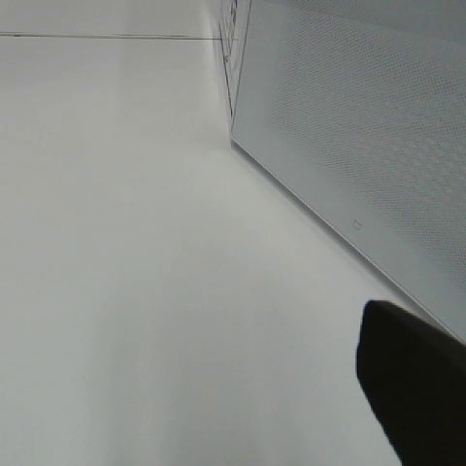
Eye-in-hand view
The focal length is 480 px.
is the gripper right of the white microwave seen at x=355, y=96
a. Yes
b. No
b
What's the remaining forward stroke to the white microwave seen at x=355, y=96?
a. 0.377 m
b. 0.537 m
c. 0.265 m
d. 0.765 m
c
